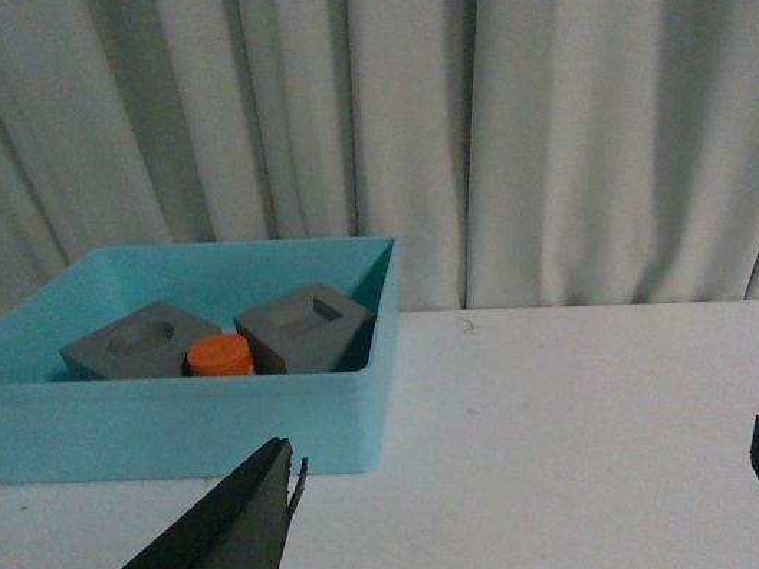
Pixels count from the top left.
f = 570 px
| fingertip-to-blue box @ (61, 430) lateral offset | Left by 0.29 m. |
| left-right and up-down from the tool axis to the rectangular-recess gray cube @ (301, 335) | Left by 0.13 m, down by 0.18 m. |
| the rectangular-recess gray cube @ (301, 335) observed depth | 0.47 m. |
